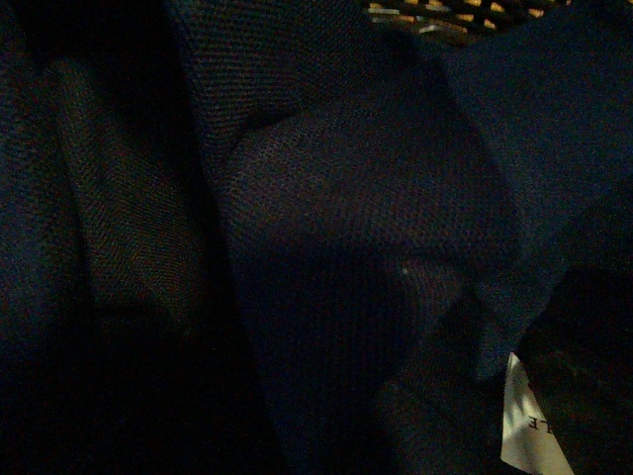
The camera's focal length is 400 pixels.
Measure the gap from the fingertips to the white tag near (529, 427). Use metres. Digits only.

0.048

does the navy clothes near (326, 228) fall within 0.032 m of gripper tips
(Y/N)

N.

